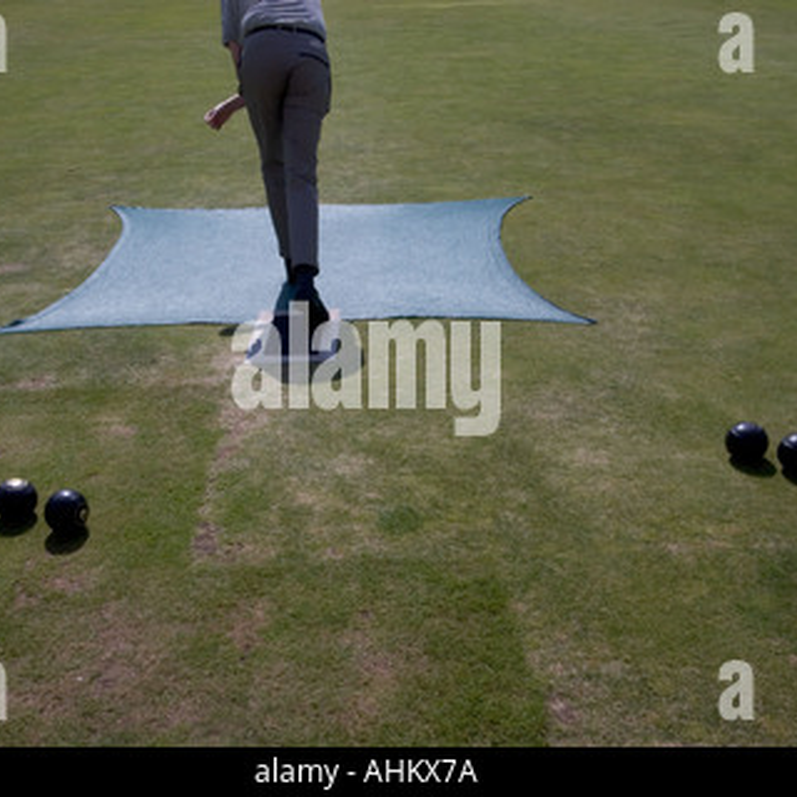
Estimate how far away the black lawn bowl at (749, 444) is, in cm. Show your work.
Edges: (746, 421), (746, 466)
Physical size ≈ 23.7 cm
Size in pixels = 466 - 421 = 45 px
Focal length ≈ 990 px
Distance = focal length · physical size / size in pixels = 990 · 23.7 / 45 = 521.4 cm
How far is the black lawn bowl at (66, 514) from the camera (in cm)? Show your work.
Edges: (43, 511), (89, 511)
Physical size ≈ 22.0 cm
Size in pixels = 89 - 43 = 46 px
Distance = focal length · physical size / size in pixels = 990 · 22.0 / 46 = 473.5 cm
